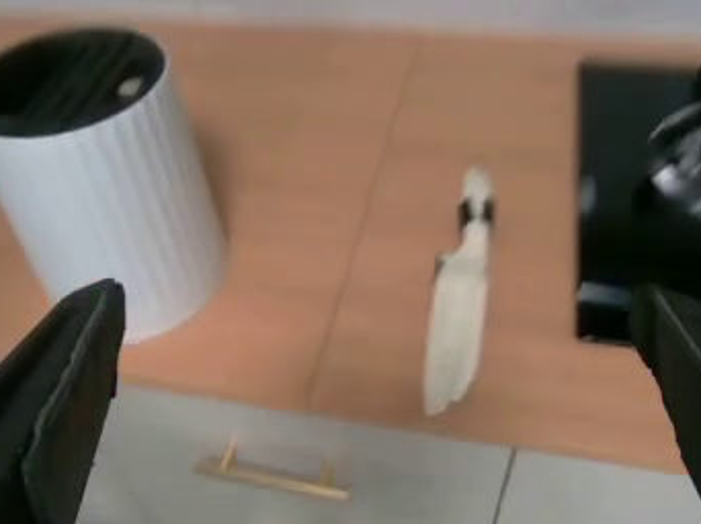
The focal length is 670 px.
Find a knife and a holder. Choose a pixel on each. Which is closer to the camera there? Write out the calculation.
Knife: pixel (460, 299), depth ~ 55.8 cm
Holder: pixel (97, 177), depth ~ 43.6 cm
Compare the depths: 43.6 < 55.8
Closer: holder
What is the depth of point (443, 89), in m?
0.783
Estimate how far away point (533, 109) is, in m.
0.749
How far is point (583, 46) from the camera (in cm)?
83.0
